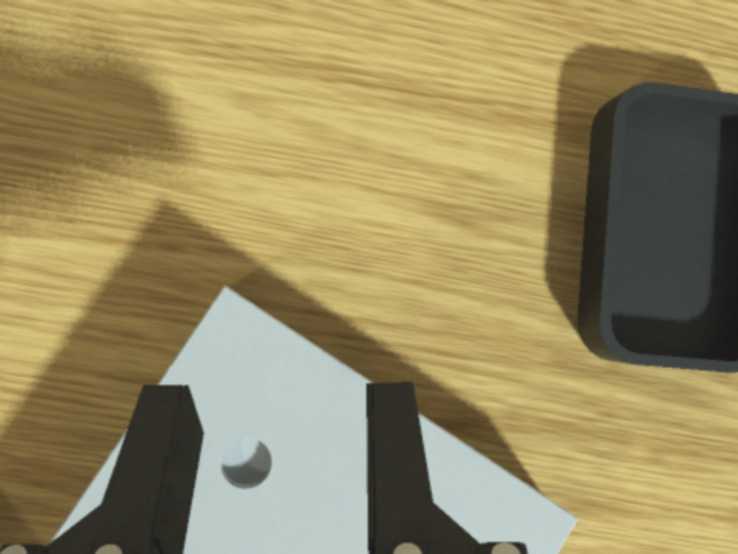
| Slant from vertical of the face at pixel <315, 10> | 90° |
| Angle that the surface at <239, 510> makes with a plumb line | 90° |
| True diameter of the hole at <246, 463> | 13 millimetres |
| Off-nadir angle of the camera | 9° |
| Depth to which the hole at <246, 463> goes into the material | 5 millimetres |
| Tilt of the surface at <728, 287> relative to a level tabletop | 2° |
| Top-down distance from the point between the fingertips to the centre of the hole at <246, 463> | 21 millimetres |
